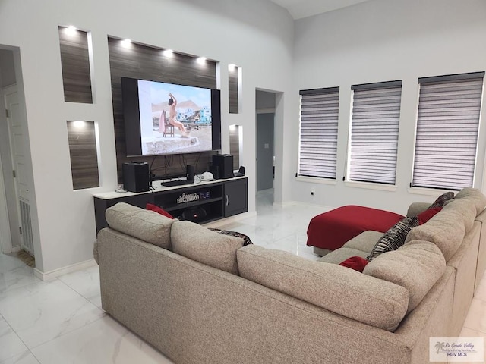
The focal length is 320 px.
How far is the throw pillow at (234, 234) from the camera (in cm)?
202.5
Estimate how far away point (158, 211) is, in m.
2.80
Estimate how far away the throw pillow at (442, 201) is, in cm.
311.1
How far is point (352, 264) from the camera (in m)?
1.75
